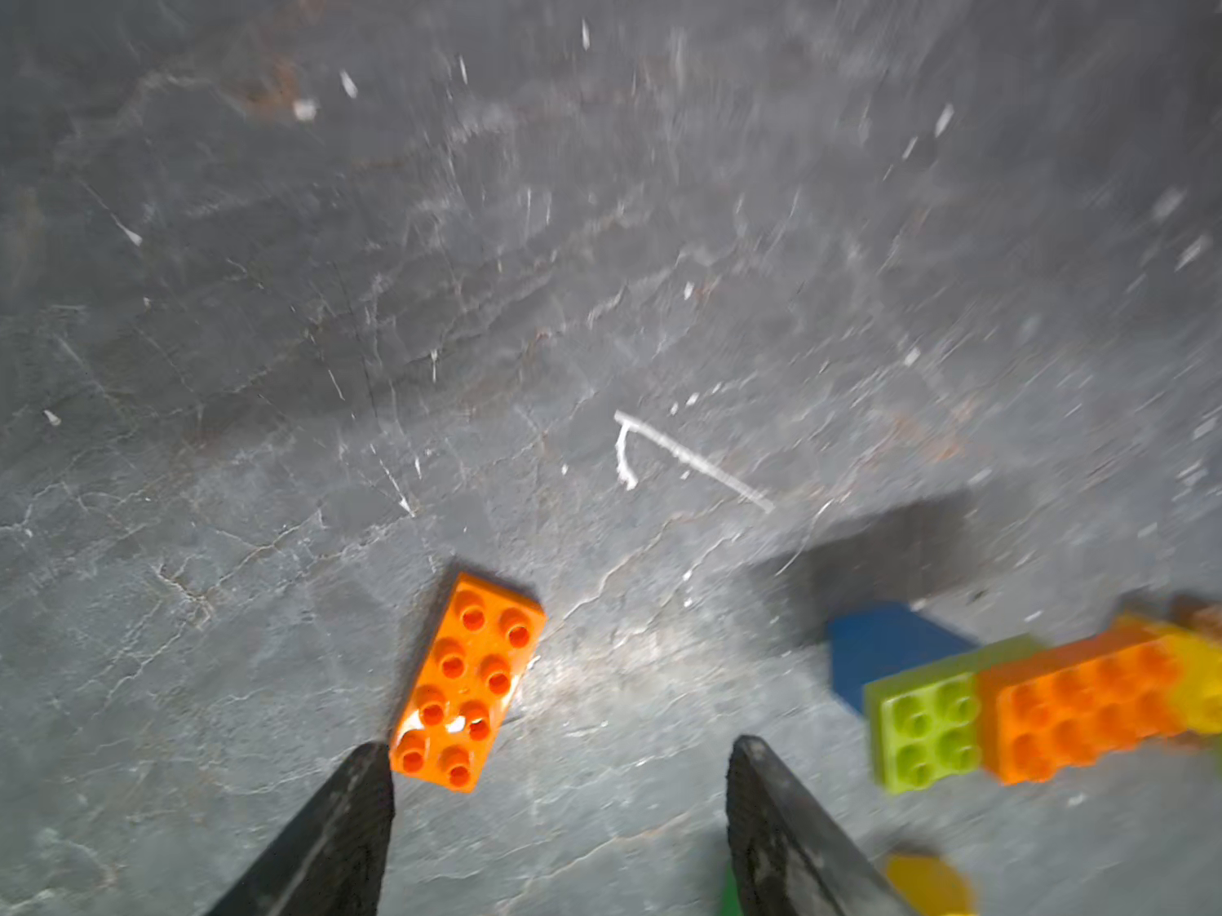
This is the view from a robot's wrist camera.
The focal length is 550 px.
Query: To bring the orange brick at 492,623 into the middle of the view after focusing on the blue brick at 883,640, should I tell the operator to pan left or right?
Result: left
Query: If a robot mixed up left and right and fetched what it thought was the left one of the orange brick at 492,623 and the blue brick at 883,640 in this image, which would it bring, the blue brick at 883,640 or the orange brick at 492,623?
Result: the blue brick
